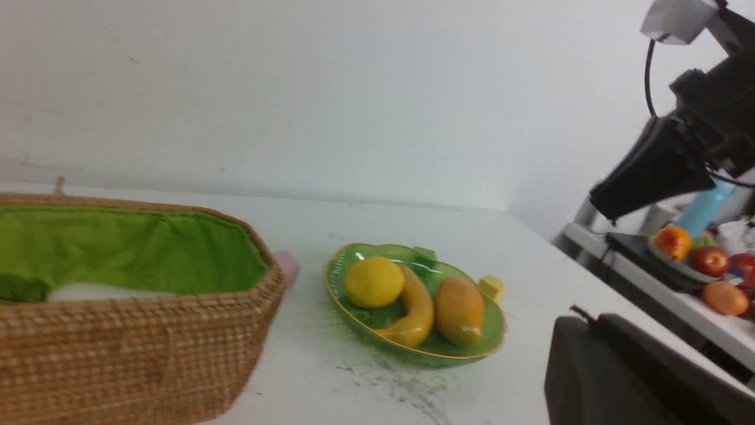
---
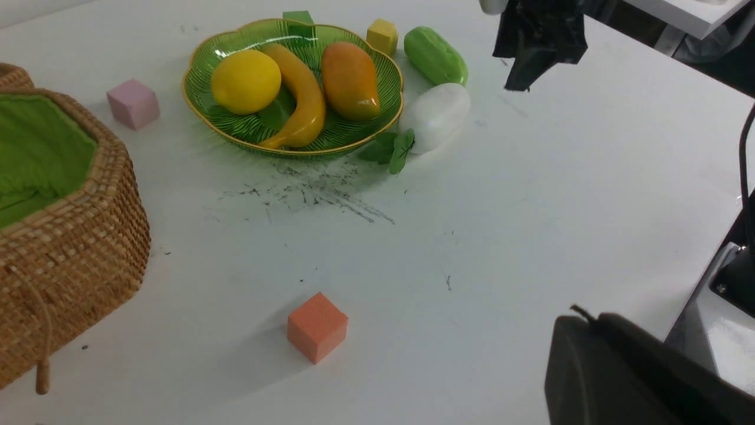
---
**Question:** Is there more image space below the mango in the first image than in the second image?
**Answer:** no

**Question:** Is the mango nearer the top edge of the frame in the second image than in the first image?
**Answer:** yes

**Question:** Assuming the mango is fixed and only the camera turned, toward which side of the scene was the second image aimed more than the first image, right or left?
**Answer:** right

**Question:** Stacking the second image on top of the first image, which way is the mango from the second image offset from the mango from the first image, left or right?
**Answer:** left

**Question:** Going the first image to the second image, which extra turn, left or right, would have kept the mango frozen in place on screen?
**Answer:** left

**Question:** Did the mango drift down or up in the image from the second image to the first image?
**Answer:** down

